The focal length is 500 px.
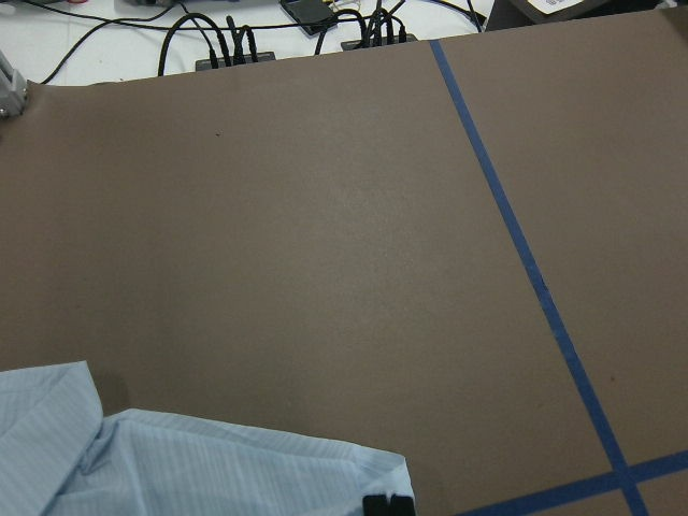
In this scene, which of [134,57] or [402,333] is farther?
[134,57]

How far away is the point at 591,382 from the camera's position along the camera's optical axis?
12.98 inches

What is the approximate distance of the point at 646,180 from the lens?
41.1 cm

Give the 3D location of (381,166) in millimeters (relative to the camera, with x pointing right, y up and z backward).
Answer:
(29, 74, -410)

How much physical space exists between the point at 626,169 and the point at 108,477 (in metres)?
0.45

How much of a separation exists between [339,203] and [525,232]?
0.478 ft

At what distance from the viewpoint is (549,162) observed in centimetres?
41.7

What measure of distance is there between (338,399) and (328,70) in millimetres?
299

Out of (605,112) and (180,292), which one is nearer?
(180,292)

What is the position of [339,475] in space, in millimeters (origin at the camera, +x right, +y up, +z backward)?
(-4, -131, -296)

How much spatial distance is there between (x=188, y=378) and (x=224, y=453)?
0.175 feet

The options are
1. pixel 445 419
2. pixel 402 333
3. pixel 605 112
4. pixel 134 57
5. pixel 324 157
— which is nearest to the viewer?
pixel 445 419

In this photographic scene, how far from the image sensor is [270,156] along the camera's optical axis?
411 mm

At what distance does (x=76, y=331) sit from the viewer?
33.6 centimetres

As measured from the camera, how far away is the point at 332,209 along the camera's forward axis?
0.39 metres

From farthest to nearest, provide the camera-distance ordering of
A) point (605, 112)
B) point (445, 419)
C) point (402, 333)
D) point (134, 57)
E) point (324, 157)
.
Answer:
1. point (134, 57)
2. point (605, 112)
3. point (324, 157)
4. point (402, 333)
5. point (445, 419)

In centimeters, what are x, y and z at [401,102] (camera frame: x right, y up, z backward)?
(5.0, 13.7, -44.4)

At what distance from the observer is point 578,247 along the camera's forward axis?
14.89 inches

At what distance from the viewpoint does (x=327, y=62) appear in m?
0.47

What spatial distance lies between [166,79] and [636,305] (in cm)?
43.0

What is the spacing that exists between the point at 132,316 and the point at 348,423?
0.16m

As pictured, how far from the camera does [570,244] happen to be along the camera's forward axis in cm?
38.0

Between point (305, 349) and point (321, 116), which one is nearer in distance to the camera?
point (305, 349)
